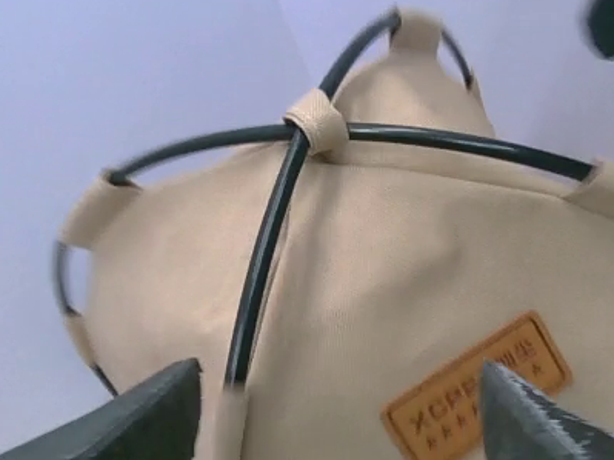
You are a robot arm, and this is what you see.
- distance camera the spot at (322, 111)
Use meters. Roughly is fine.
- About 0.25 meters.
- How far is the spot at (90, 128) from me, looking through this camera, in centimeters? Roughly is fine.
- The camera is 51 centimeters from the spot at (90, 128).
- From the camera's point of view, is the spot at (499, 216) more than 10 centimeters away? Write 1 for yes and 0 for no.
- 1
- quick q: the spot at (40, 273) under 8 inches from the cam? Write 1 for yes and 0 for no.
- 0
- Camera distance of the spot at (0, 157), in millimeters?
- Maybe 460 millimeters.
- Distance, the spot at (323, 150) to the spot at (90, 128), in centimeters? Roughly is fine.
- Looks like 32 centimeters.
